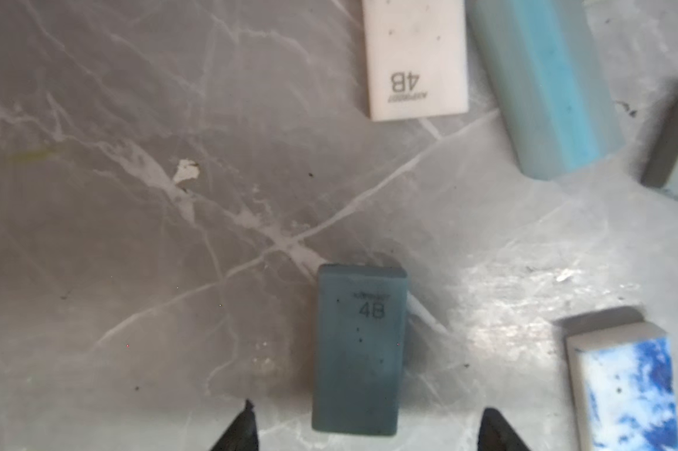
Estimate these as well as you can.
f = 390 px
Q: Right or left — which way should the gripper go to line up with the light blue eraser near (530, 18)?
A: Right.
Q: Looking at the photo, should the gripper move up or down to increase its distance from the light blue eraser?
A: Down.
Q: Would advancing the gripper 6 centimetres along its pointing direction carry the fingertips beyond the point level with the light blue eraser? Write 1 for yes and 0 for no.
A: 1
